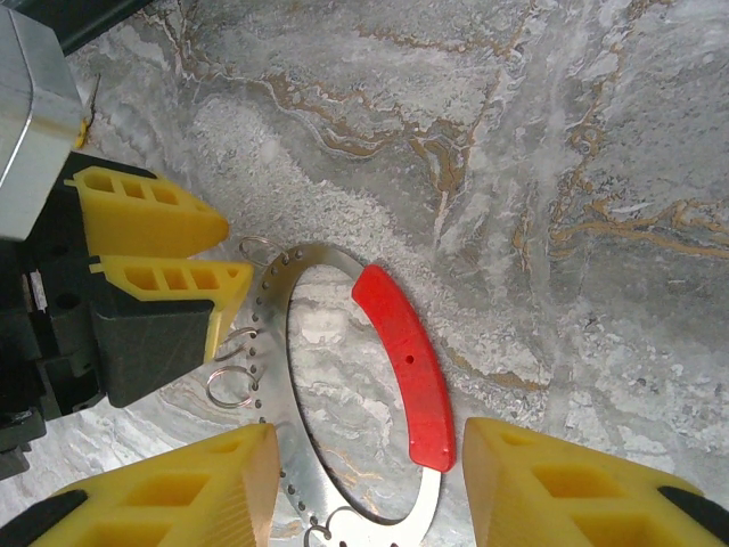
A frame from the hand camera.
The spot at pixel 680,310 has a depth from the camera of 13.2 cm.
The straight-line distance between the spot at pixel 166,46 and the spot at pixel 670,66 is 26.9 cm.
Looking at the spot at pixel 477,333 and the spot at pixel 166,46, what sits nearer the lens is the spot at pixel 477,333.
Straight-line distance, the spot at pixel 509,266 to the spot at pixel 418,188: 4.8 cm.
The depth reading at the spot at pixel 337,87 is 20.4 cm.
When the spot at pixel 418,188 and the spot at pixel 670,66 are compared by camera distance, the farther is the spot at pixel 418,188.
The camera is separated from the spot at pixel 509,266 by 15.8 cm.
